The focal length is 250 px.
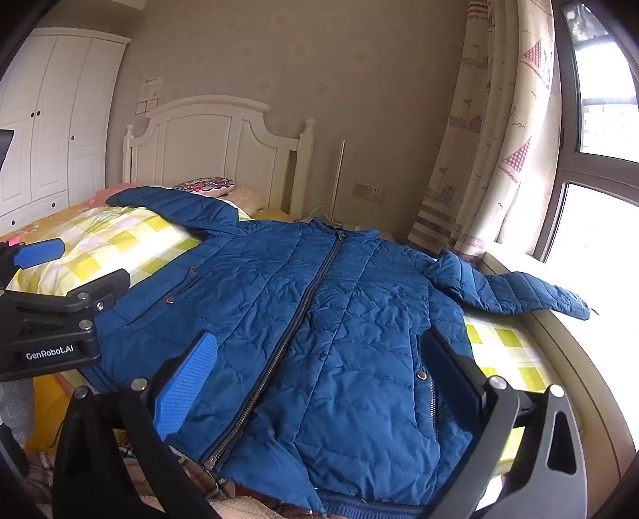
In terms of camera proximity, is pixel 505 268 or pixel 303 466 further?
pixel 505 268

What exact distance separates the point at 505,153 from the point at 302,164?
99.8cm

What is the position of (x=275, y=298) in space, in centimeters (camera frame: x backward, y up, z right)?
(-35.2, -5.0, -6.3)

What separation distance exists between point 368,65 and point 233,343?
4.713 ft

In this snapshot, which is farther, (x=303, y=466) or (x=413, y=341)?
(x=413, y=341)

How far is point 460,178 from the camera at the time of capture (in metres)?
0.889

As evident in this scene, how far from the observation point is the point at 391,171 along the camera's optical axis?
123.1 cm

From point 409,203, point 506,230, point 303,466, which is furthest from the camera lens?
point 409,203

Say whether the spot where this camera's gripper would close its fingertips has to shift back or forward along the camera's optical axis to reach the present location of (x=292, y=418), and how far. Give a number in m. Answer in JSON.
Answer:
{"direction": "forward", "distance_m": 0.047}

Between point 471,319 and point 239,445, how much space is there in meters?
0.436

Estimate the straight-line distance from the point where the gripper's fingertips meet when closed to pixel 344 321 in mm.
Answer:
197

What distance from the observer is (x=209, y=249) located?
45.8 centimetres

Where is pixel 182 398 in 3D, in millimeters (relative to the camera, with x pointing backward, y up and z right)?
(-72, -50, -51)

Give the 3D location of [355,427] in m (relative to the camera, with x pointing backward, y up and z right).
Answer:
(-0.174, -0.138, 0.030)

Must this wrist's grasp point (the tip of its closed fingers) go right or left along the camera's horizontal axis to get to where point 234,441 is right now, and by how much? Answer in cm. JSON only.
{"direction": "left", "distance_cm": 6.9}

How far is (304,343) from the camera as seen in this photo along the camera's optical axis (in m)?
0.273

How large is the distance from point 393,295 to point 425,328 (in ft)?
0.283

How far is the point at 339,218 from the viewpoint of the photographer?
1375mm

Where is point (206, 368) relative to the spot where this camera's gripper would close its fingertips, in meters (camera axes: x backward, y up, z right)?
(0.032, -0.011, -0.053)

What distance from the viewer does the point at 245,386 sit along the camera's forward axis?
0.212 meters

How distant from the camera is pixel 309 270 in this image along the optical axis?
0.456 metres

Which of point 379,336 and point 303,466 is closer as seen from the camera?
point 303,466

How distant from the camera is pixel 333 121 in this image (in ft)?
3.836

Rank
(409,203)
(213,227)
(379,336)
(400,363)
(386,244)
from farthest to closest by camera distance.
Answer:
(409,203), (386,244), (213,227), (379,336), (400,363)

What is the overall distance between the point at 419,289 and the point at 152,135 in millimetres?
1856

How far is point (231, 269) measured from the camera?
1.312ft

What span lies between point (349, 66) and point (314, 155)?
575 millimetres
